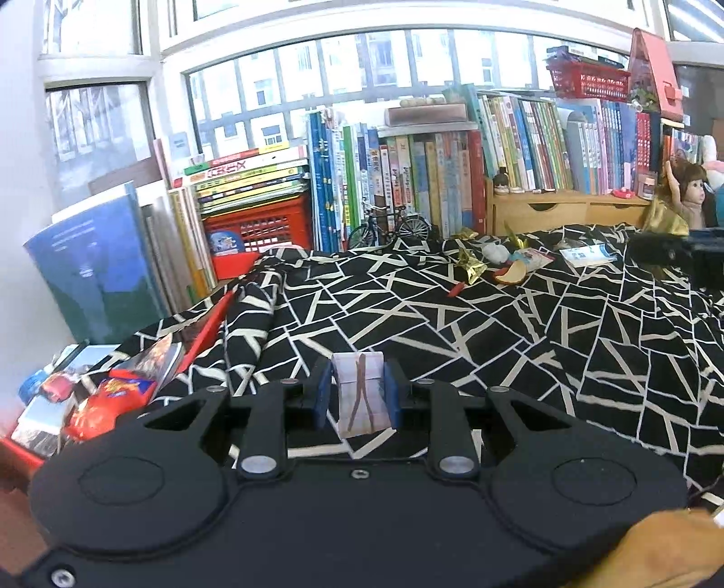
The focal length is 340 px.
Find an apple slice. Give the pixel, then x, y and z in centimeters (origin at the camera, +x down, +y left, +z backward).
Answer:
[511,273], at (-1.8, -25.2, -52.8)

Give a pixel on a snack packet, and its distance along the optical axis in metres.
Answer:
[534, 258], 0.553 metres

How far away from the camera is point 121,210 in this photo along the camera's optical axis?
349 mm

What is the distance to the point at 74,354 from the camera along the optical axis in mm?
374

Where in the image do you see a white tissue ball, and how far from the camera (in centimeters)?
(495, 253), 57.7 centimeters

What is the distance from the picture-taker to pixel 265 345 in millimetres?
454

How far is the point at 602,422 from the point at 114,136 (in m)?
0.990

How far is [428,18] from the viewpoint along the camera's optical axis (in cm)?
62.7

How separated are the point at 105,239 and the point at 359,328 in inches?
14.68

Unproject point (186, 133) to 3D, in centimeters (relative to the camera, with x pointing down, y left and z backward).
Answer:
(-41.2, 47.3, -77.5)

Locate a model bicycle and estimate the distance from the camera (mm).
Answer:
(388, 225), 696 mm

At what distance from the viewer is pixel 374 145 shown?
62.9 cm

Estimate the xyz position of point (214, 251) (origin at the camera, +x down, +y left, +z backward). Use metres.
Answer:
(-0.071, 0.309, -0.678)

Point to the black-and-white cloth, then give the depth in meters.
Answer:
(497, 343), 0.396 meters

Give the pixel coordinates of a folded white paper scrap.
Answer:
[360, 398]

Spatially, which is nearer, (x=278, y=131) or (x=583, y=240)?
(x=583, y=240)

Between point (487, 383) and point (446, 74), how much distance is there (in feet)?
2.690

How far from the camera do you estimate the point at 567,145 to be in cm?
63.5

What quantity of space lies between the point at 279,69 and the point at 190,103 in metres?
0.264

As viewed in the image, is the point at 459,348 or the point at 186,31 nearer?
the point at 459,348

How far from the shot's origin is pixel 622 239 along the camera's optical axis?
1.935ft

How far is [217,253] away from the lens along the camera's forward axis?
68.2 cm
